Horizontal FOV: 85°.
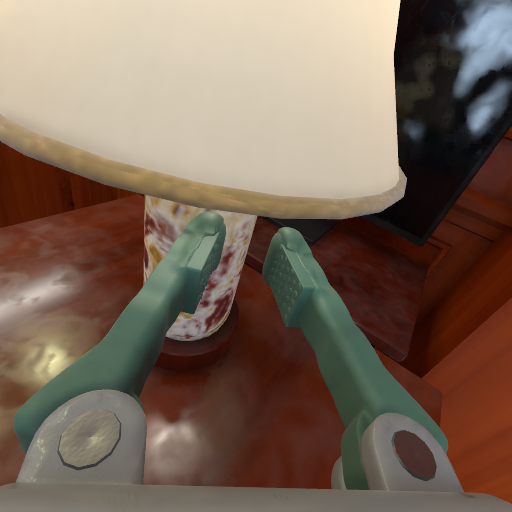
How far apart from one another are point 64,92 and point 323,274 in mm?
107

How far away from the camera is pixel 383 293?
1.704 feet

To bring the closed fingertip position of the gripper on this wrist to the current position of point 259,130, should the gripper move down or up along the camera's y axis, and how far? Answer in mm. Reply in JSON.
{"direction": "up", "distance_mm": 35}

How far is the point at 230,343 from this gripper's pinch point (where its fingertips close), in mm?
182

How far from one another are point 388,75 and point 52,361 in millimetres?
313

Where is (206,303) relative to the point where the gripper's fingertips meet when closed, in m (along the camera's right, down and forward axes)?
(-0.035, 0.043, 0.094)

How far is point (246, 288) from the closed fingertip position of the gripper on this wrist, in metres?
0.245

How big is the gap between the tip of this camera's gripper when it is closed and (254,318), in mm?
218

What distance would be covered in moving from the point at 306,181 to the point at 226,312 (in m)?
0.190

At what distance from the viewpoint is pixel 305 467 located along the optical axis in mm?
226

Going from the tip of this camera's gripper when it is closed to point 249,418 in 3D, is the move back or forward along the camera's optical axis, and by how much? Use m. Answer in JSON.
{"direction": "forward", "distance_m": 0.110}

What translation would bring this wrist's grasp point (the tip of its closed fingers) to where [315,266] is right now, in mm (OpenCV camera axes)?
(30, 9, -17)

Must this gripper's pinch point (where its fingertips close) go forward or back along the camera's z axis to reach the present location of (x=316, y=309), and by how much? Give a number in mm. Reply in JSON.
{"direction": "back", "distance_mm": 35}

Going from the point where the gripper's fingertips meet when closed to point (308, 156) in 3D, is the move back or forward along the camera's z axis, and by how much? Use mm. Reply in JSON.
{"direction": "back", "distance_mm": 40}

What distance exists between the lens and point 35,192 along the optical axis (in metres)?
1.004

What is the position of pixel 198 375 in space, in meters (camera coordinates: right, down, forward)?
(-0.054, 0.113, 0.265)

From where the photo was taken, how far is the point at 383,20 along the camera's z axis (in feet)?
0.355

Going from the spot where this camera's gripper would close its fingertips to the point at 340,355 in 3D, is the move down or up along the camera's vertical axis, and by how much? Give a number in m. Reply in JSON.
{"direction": "down", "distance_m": 0.035}

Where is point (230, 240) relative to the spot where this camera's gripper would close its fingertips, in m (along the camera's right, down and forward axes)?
(-0.013, -0.007, 0.063)

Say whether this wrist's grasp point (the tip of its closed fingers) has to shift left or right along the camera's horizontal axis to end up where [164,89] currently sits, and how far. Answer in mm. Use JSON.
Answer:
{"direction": "left", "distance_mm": 22}
